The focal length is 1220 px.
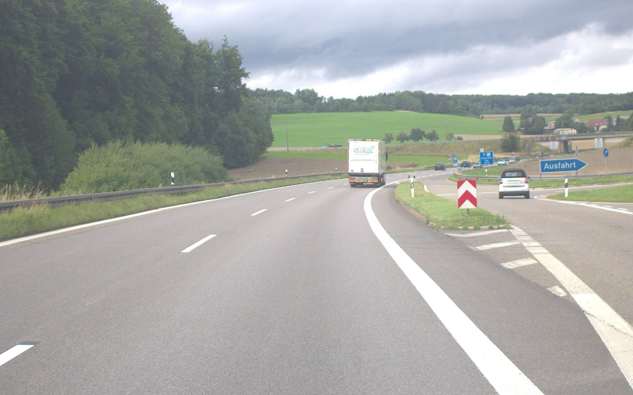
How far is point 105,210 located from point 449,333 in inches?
989

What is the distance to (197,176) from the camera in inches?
2454

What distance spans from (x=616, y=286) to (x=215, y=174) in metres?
56.4

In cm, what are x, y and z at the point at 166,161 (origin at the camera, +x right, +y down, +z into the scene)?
(-740, -178, 5978)

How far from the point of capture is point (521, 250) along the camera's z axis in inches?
897

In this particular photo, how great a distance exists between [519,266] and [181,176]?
3681cm

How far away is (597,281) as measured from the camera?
1651 centimetres

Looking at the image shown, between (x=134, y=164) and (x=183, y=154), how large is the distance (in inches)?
309

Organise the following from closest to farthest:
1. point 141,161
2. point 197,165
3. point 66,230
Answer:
point 66,230, point 141,161, point 197,165

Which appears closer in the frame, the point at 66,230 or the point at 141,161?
the point at 66,230

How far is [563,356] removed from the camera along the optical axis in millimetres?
10063

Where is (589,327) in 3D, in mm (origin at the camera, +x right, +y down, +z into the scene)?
(2624, 1246, 11704)

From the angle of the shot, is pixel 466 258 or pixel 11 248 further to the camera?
pixel 11 248

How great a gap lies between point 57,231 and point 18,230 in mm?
2450

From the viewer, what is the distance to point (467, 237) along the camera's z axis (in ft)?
88.9

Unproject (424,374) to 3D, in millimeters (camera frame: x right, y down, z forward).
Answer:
(817, 1329, 9210)

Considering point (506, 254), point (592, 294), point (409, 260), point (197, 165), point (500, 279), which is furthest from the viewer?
point (197, 165)

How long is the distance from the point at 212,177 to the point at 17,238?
4309 cm

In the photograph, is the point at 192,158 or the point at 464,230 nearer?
the point at 464,230

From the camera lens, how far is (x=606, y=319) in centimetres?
1251

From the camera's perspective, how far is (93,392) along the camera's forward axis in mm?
8489

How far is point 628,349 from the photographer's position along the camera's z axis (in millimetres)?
10405

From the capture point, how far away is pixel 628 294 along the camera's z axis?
581 inches
